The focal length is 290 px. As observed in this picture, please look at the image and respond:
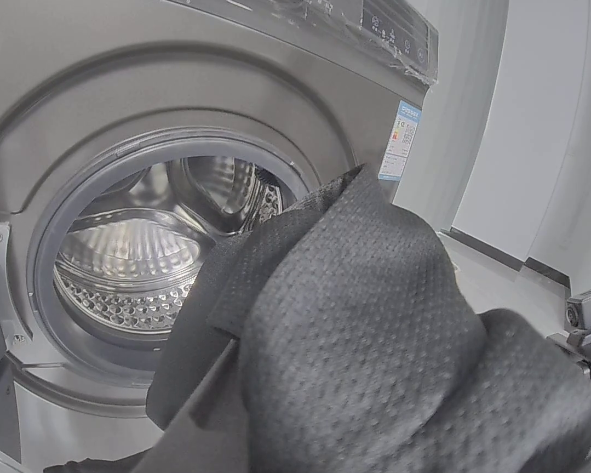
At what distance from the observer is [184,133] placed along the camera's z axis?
0.209m

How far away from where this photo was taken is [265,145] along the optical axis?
260 mm

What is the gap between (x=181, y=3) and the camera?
0.146 meters

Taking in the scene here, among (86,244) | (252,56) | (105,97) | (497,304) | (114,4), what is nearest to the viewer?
(114,4)

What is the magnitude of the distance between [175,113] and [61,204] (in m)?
0.116

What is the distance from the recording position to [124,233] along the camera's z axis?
50.9 cm

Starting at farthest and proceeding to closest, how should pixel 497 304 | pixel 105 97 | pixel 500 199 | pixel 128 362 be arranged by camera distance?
pixel 500 199
pixel 497 304
pixel 128 362
pixel 105 97

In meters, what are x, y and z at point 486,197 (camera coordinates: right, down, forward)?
(1.508, -0.242, 2.012)

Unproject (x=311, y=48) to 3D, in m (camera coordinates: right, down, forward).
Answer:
(0.018, -0.171, 0.225)

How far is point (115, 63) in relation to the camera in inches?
5.94

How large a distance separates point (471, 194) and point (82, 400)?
2518 mm

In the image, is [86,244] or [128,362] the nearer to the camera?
[128,362]

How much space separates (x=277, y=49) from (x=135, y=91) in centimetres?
12.4

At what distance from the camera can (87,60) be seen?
13.6 centimetres

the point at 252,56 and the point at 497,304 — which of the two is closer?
the point at 252,56

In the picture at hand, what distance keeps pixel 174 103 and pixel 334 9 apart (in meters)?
0.172

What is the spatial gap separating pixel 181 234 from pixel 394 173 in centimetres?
43.8

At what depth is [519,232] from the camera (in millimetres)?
1882

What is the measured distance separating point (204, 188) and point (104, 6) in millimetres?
435

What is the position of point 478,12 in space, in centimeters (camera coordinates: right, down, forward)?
(120.6, -132.4, 125.7)

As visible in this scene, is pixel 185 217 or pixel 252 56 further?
pixel 185 217

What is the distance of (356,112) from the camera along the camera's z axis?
0.990 feet

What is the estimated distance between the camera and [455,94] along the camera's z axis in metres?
1.480
